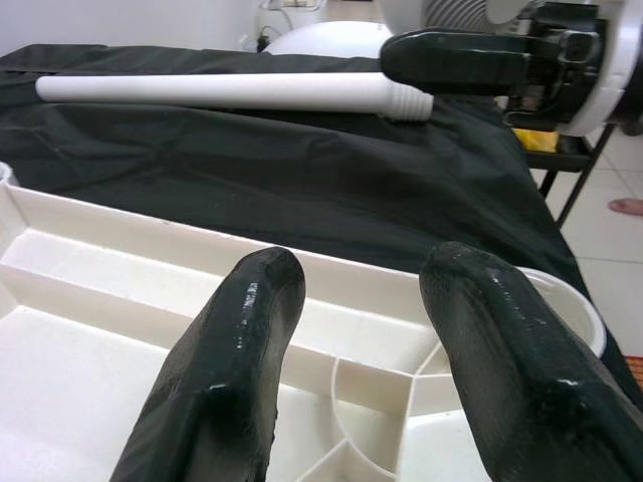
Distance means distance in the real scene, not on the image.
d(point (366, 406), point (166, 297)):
11 centimetres
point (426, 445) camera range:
15 centimetres
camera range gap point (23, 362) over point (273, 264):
10 centimetres
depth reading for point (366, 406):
17 centimetres
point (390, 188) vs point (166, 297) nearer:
point (166, 297)
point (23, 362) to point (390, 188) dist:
23 centimetres
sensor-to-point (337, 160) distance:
32 centimetres
